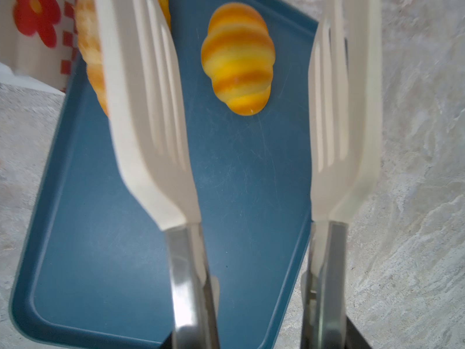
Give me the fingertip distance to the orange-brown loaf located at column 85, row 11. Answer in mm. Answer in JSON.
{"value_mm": 222}
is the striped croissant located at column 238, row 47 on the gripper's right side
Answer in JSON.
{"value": false}
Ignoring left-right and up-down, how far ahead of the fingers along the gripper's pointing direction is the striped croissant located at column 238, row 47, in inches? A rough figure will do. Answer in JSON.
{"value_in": 5}
